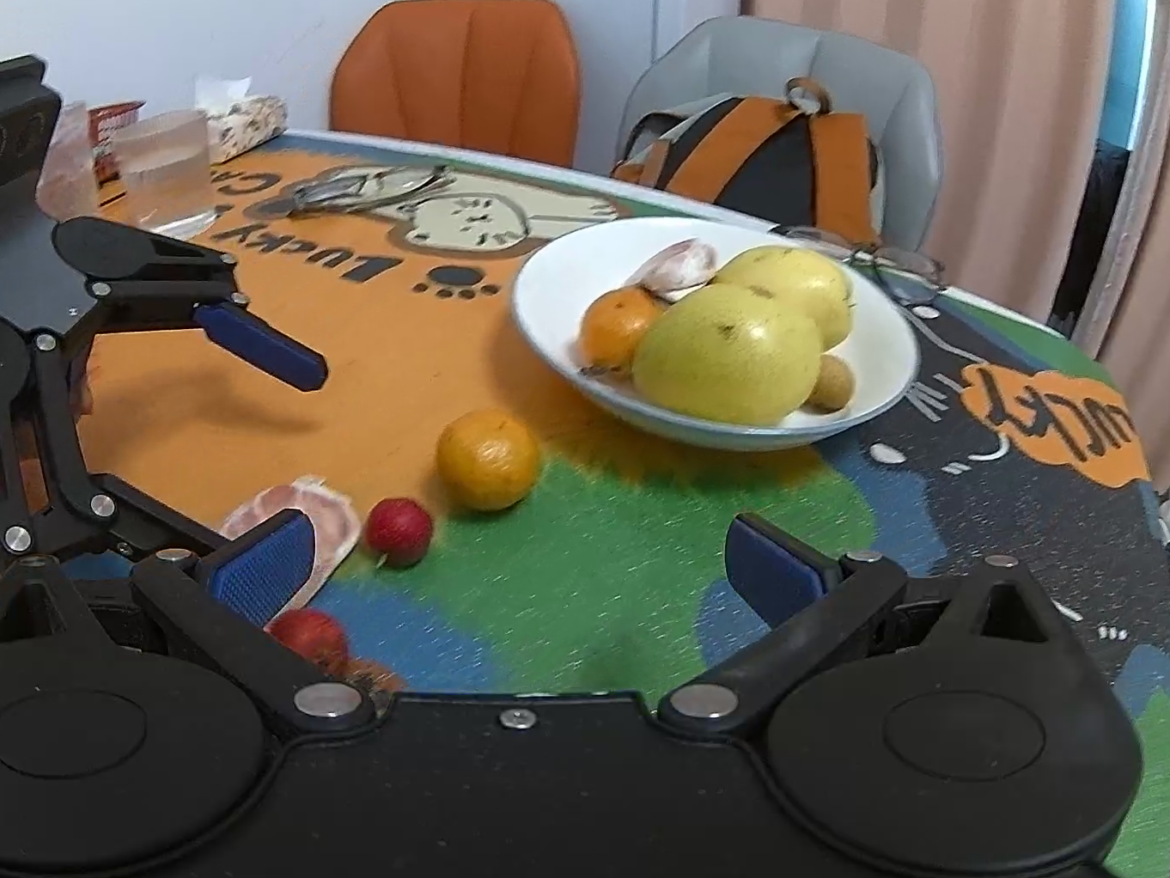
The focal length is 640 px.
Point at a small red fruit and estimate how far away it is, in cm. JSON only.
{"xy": [396, 525], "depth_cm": 21.0}
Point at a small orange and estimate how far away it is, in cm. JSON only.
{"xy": [487, 452], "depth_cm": 22.5}
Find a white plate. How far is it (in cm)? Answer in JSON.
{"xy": [563, 277], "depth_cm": 34.4}
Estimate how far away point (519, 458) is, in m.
0.228
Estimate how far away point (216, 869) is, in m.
0.032
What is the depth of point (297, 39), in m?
0.997
